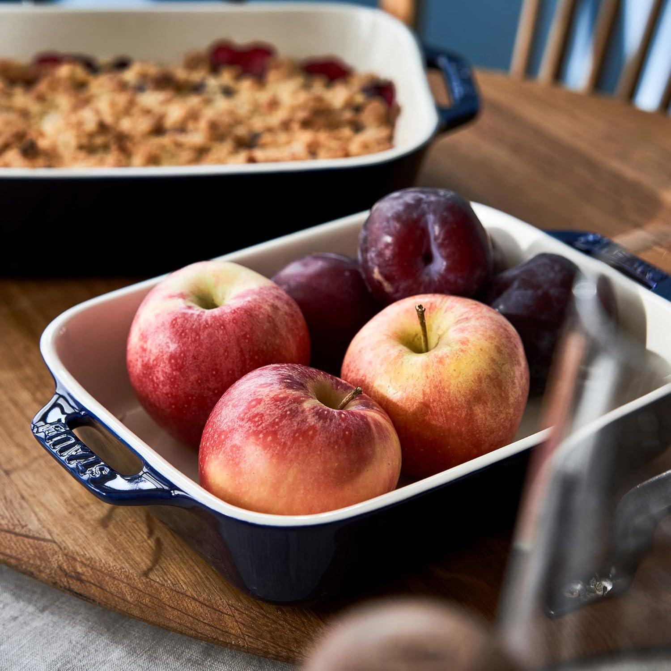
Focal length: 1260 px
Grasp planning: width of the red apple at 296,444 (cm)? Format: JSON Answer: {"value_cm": 7.2}
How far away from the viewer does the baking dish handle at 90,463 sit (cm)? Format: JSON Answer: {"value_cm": 46.9}
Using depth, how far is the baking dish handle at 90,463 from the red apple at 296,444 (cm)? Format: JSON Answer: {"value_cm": 8.0}
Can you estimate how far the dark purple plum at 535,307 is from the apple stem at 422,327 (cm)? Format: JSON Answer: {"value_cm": 6.9}
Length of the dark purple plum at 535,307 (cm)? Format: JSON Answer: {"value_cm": 6.0}
